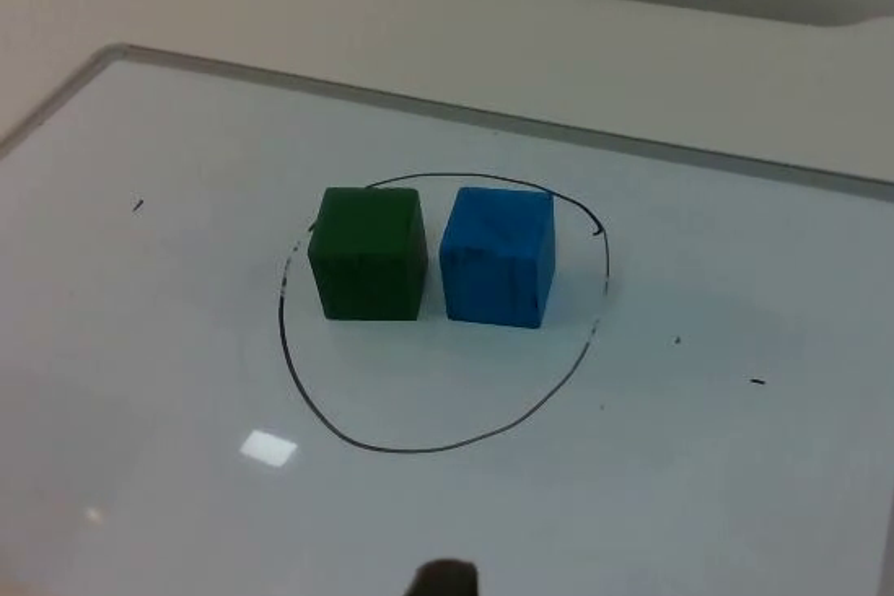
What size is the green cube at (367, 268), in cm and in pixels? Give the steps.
Physical size ~ 6.5 cm
Opposite edges: (366, 318), (369, 189)
Apparent size = sqrt((369 - 366)**2 + (318 - 189)**2) = 129 px
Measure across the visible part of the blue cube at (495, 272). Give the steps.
Physical size ~ 6.7 cm
Opposite edges: (491, 322), (503, 189)
Apparent size = sqrt((503 - 491)**2 + (322 - 189)**2) = 134 px
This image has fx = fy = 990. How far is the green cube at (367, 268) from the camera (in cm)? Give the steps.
Distance from the camera = focal length * physical size / apparent size = 990 * 6.5 / 129 = 49.9 cm
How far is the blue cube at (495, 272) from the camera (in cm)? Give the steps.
Distance from the camera = focal length * physical size / apparent size = 990 * 6.7 / 134 = 49.5 cm
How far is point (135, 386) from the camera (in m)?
0.493
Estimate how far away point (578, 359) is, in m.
0.490
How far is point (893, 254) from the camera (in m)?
0.529
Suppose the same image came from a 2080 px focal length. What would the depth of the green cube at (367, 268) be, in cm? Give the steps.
Distance from the camera = focal length * physical size / apparent size = 2080 * 6.5 / 129 = 104.8 cm
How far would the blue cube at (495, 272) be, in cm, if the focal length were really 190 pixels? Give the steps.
Distance from the camera = focal length * physical size / apparent size = 190 * 6.7 / 134 = 9.5 cm
